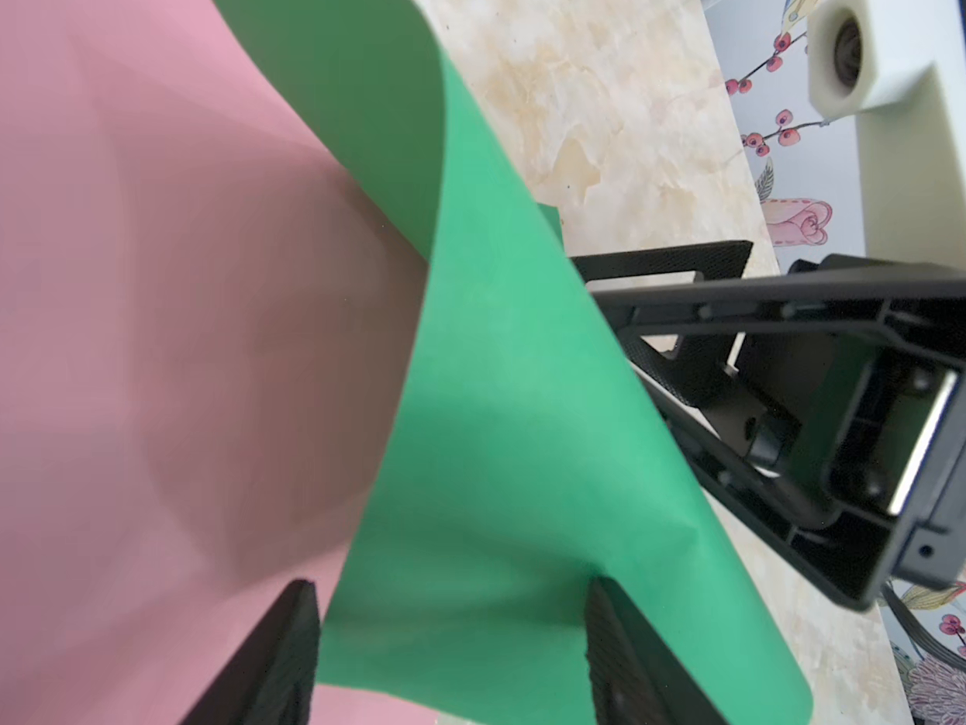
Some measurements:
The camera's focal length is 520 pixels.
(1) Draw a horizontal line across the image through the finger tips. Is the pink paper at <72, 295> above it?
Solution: Yes.
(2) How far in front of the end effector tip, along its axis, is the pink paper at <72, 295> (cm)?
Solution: About 3.5 cm.
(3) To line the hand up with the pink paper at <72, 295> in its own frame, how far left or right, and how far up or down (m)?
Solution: Left: 0.079 m; up: 0.043 m.
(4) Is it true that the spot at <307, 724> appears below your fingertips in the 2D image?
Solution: Yes.
